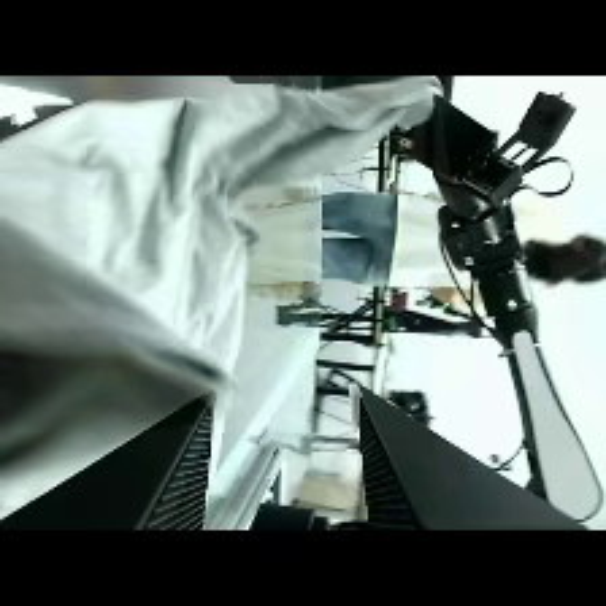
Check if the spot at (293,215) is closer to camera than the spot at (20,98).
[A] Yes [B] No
B
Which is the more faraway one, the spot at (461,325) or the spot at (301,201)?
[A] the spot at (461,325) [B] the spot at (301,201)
A
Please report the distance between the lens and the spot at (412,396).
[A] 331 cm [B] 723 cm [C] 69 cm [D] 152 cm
A
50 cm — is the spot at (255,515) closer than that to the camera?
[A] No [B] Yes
A
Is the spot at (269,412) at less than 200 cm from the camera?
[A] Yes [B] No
A
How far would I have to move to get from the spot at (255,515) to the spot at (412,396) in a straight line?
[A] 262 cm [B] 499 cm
A
